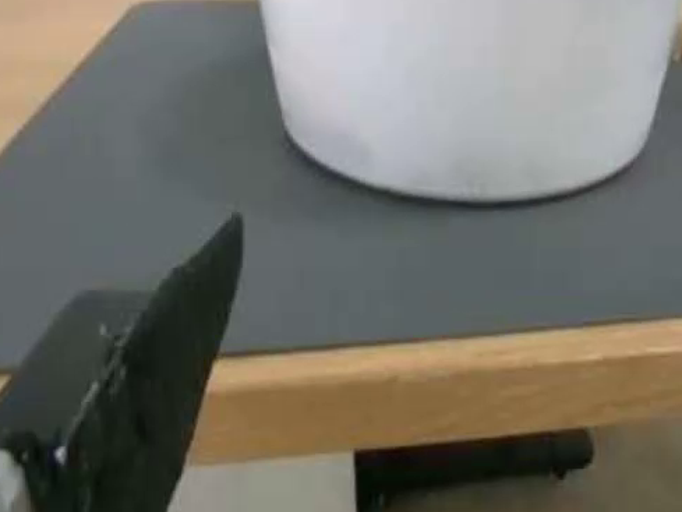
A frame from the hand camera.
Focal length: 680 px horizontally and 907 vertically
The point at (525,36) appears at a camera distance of 0.261 meters.
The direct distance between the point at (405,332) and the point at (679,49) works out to 0.318 meters.
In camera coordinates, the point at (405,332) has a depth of 0.244 meters.
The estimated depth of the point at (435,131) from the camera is 0.284 meters.
